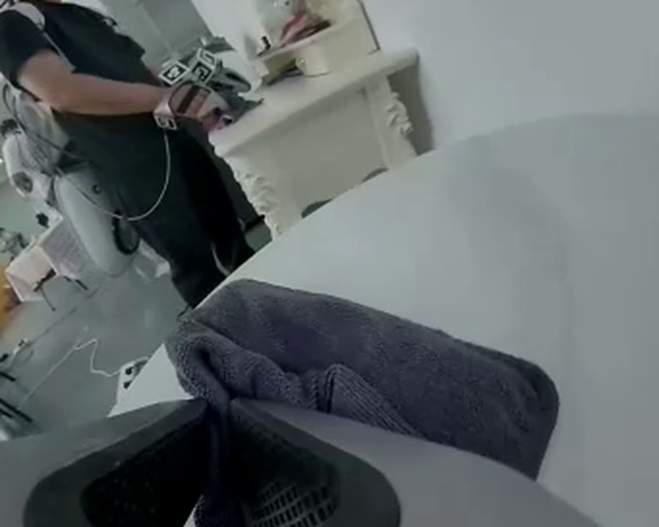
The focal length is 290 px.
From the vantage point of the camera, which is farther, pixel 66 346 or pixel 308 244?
pixel 66 346

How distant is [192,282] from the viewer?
2.864 ft

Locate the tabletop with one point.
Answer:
(648,257)

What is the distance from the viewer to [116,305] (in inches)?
68.18

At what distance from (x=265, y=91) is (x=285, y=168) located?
0.346 meters

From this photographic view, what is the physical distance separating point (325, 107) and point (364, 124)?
0.101 meters

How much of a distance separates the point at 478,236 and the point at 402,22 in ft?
1.925

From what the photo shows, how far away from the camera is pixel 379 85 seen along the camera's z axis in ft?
1.897

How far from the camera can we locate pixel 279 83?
0.771 m

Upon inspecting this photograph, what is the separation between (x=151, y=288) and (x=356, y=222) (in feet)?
6.565

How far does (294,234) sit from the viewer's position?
21.4cm

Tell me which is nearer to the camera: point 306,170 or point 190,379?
point 190,379

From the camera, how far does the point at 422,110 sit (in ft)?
2.159

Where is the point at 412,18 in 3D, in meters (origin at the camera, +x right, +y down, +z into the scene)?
(0.192, -0.455, 0.486)

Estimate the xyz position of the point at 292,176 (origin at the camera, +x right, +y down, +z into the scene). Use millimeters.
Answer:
(-71, -184, 608)

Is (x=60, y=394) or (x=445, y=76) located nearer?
(x=445, y=76)

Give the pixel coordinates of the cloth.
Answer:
[377,369]

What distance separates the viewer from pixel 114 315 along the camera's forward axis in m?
1.656

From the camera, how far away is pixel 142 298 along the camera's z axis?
1.712m
